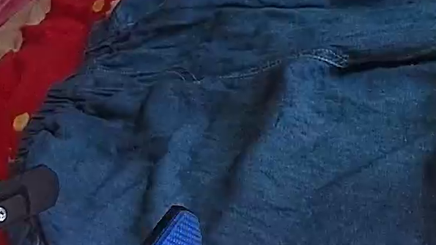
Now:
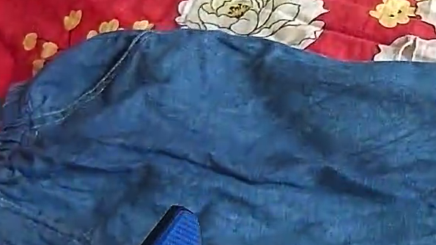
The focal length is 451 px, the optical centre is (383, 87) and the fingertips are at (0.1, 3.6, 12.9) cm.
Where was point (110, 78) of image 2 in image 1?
out of view
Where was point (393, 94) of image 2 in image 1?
out of view
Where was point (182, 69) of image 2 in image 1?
out of view
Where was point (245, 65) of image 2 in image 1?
out of view
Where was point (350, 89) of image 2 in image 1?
out of view
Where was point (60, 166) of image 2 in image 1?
[152, 33]
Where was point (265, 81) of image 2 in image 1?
out of view
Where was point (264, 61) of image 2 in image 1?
out of view
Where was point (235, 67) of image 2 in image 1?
out of view
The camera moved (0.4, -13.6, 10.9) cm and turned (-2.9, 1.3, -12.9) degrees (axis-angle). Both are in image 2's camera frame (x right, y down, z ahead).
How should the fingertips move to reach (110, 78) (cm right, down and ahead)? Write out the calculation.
Same point in image 1: out of view, so can't triangulate
Depth ~ 23.5 cm
Right of the camera ~ -16.4 cm
Down from the camera ~ -0.5 cm
Offset = (right, down, depth) - fingertips = (-16.4, -0.5, 23.5) - (0.1, 3.6, 12.9) = (-16.5, -4.1, 10.6) cm
Would the fingertips close on that exact spot? no
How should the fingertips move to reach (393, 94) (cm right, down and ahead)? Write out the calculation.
Same point in image 1: out of view, so can't triangulate
Depth ~ 25.4 cm
Right of the camera = (x - centre x) * depth / focal length = (393 - 383) * 25.4 / 451 = 0.6 cm
Down from the camera = (y - centre y) * depth / focal length = (94 - 87) * 25.4 / 451 = 0.4 cm
Offset = (right, down, depth) - fingertips = (0.6, 0.4, 25.4) - (0.1, 3.6, 12.9) = (0.5, -3.2, 12.5) cm
Would the fingertips close on that exact spot? no
